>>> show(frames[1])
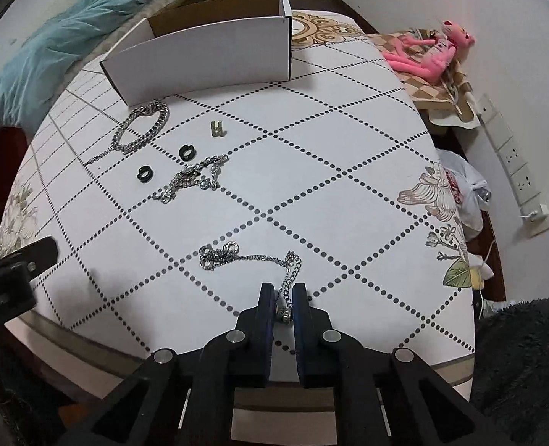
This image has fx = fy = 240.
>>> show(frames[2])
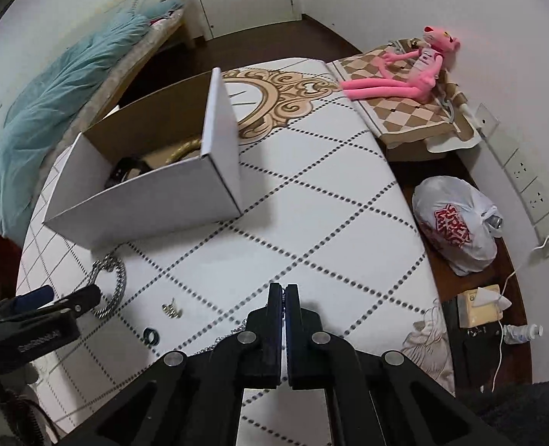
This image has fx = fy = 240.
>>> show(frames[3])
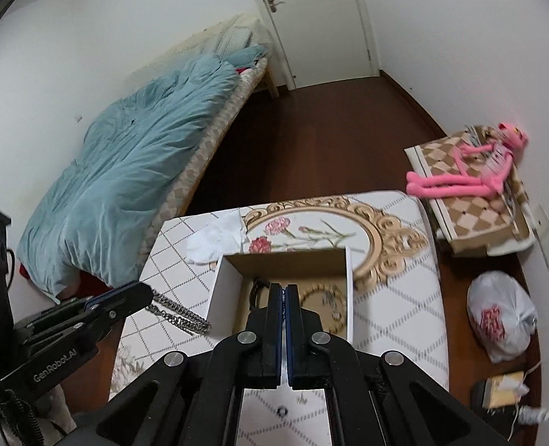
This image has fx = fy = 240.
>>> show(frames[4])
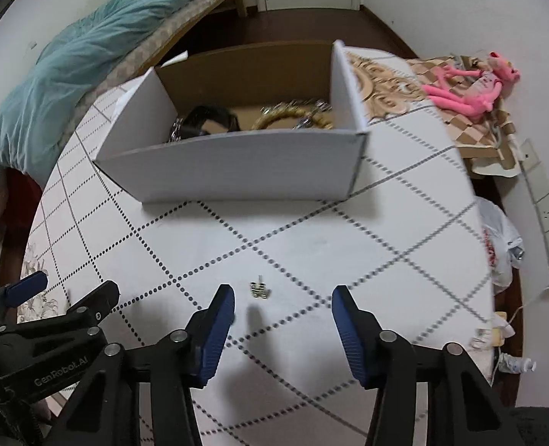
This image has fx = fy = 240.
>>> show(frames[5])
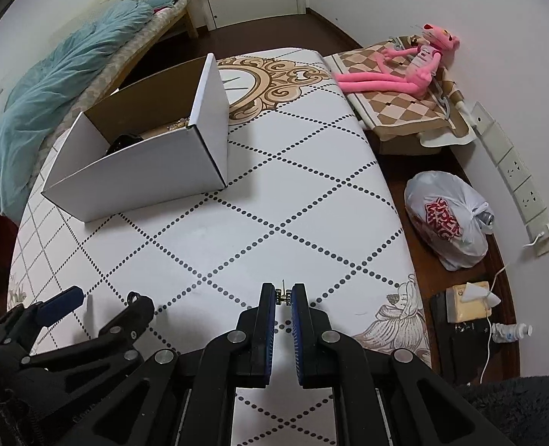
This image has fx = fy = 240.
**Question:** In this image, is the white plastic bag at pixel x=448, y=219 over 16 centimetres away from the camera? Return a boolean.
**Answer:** true

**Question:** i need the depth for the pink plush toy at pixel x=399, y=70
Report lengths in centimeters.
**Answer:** 58.9

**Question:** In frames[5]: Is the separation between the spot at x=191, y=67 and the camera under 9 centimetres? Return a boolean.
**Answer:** false

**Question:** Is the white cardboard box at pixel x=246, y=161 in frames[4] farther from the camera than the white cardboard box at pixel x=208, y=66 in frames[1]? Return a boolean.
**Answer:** false

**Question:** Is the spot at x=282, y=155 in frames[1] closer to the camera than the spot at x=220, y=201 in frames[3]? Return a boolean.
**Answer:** true

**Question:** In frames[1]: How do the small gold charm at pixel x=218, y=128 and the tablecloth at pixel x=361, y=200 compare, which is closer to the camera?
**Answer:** tablecloth

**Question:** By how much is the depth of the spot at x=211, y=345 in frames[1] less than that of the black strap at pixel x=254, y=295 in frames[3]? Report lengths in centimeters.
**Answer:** 26.3

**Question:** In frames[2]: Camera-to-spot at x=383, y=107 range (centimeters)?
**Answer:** 53.3

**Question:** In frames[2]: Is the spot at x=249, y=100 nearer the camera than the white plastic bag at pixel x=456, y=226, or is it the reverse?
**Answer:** spot at x=249, y=100

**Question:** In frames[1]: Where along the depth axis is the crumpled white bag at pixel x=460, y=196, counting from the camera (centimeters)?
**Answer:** 42.5

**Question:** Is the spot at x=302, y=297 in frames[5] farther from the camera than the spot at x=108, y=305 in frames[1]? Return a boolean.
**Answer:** false

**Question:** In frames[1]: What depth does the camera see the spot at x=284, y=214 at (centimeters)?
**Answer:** 14.3

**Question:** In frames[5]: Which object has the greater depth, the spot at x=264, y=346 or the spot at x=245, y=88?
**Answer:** spot at x=245, y=88

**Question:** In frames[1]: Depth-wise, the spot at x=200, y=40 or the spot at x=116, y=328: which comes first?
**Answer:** spot at x=116, y=328

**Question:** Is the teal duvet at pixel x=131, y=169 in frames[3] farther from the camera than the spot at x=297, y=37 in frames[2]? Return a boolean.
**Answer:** false

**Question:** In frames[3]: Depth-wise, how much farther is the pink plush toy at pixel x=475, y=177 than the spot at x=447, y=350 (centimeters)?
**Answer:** 35.9

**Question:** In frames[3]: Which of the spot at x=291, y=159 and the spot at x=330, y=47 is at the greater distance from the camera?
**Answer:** spot at x=330, y=47

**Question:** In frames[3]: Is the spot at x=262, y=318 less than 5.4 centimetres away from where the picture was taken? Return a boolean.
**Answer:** false

